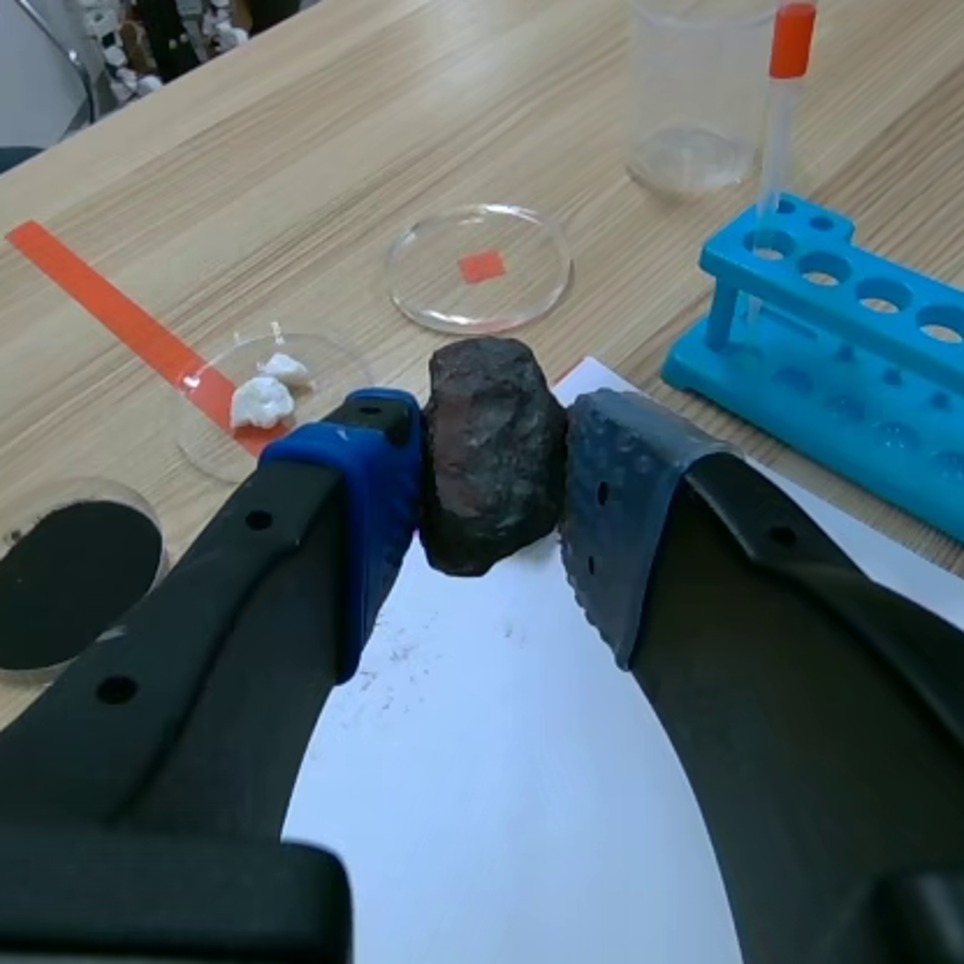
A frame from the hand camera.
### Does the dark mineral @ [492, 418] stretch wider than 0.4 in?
Yes

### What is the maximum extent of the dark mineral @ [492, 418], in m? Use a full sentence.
The maximum extent of the dark mineral @ [492, 418] is roughly 0.037 m.

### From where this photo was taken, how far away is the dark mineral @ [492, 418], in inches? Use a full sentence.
Along the camera's viewing axis, the dark mineral @ [492, 418] is 5.7 in out.

